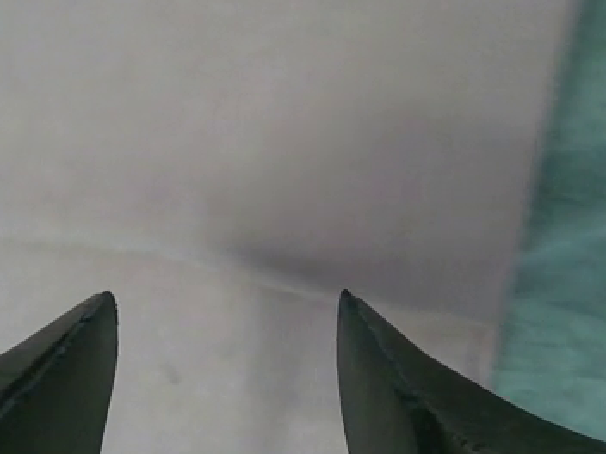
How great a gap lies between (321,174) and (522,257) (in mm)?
54

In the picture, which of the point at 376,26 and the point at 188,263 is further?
the point at 188,263

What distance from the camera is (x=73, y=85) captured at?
0.185 m

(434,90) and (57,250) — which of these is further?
(57,250)

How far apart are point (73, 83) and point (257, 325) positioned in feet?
0.285

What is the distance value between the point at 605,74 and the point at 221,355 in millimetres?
126

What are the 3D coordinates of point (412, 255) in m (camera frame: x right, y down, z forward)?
(0.028, 0.007, 0.179)

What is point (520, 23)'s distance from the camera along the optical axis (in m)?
0.156

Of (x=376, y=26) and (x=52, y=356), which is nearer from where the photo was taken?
(x=52, y=356)

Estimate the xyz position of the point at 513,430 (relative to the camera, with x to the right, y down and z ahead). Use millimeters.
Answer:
(24, 23, 78)

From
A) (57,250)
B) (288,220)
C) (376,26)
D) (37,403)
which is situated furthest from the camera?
(57,250)

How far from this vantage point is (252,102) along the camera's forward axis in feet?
0.576

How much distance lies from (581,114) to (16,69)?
0.149 metres

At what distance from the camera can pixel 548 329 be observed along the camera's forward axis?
0.583ft

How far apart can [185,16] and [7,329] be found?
0.401 feet

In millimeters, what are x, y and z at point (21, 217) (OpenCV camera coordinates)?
(-88, -3, 204)

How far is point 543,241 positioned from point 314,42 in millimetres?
75

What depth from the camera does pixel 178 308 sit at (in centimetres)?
20.2

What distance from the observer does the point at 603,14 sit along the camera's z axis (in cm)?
15.2

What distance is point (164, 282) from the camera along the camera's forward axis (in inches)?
7.86

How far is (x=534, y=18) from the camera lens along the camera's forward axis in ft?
0.507

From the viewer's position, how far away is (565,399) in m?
0.183

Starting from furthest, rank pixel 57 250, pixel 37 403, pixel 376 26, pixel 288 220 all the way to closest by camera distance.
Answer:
pixel 57 250
pixel 288 220
pixel 376 26
pixel 37 403
